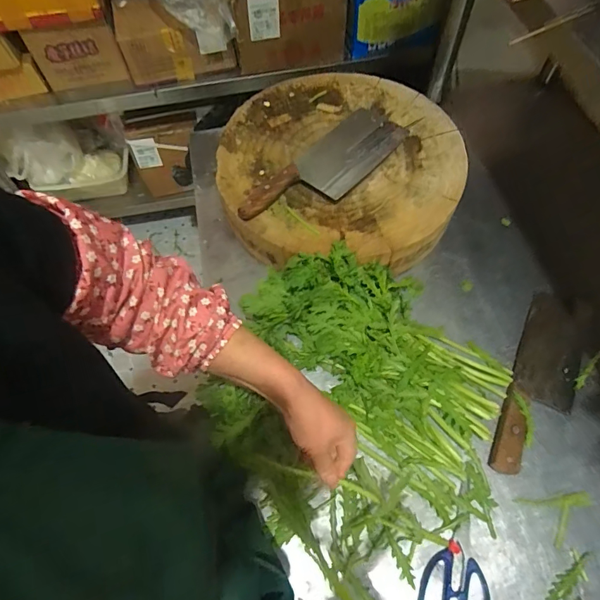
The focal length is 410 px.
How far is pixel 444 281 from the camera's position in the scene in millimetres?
662

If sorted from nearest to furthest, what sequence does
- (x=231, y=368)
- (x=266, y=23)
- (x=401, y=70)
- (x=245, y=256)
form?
1. (x=231, y=368)
2. (x=245, y=256)
3. (x=266, y=23)
4. (x=401, y=70)

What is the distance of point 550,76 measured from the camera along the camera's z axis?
2.753ft

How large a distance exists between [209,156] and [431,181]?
412mm

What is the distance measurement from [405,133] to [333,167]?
0.480 feet

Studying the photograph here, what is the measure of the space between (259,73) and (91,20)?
435mm

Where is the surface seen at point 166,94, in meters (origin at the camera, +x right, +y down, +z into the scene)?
(-0.386, -0.595, 1.185)

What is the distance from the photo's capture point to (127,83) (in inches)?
45.00

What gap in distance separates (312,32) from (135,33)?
46.1cm

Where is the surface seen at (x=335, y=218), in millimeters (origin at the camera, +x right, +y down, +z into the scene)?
(54, -125, 631)

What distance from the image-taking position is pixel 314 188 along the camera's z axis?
65.3 centimetres

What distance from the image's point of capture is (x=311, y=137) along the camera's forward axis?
0.707m

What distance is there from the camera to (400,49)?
3.933 ft

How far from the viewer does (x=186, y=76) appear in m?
1.146

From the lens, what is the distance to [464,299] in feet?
2.116

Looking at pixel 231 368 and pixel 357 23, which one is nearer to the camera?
pixel 231 368

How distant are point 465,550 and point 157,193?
1.421 metres

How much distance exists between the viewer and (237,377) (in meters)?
0.417

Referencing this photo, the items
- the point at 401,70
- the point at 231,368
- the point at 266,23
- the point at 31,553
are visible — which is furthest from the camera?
the point at 401,70

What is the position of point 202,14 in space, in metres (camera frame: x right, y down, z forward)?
(-0.239, -0.703, 1.007)

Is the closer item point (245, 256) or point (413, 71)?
point (245, 256)

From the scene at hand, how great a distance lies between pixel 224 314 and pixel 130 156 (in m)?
1.247

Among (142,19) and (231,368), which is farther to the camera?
(142,19)
